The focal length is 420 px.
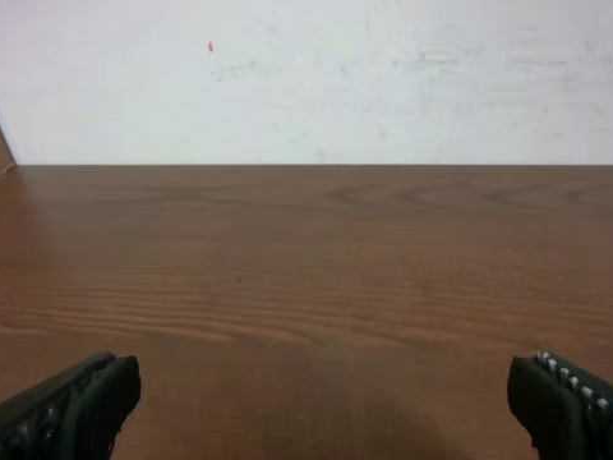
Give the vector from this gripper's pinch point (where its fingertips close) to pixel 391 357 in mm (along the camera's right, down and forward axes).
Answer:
(59, 60, 209)

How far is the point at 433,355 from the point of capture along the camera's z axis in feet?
0.993

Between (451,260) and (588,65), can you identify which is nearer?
(451,260)

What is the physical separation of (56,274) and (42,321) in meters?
0.070

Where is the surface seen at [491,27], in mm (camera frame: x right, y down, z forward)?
(229, -251, 501)

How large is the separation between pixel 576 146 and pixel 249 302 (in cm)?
50.3

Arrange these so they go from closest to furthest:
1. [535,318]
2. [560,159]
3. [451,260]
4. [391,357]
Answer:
[391,357], [535,318], [451,260], [560,159]

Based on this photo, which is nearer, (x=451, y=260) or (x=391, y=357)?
(x=391, y=357)

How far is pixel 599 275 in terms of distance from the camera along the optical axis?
36.6 cm

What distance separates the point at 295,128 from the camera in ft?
1.960

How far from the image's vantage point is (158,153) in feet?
2.112

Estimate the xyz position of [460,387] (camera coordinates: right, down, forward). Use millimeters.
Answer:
(105, 108, 278)

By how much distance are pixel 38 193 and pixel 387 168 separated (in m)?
0.487

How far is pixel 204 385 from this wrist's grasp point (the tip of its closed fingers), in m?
0.226

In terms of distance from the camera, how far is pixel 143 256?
0.438 meters

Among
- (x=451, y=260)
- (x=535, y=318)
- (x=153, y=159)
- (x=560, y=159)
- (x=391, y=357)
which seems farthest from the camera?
(x=153, y=159)

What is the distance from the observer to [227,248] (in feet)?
1.444

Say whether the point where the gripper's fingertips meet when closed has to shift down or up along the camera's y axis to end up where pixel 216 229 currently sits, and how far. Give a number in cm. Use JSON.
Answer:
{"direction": "up", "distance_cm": 3.5}

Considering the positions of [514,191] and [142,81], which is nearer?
[514,191]

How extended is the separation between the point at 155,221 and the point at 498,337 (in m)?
0.389

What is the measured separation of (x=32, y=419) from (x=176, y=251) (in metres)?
0.386

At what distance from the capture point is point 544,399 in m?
0.085

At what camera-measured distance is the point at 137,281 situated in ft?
1.319

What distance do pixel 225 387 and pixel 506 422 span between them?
0.187 metres

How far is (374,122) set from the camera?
0.578 meters

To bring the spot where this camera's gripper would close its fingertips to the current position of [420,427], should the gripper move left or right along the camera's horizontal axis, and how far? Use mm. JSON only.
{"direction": "right", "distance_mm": 68}

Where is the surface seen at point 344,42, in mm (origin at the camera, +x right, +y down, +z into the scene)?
(49, -241, 532)
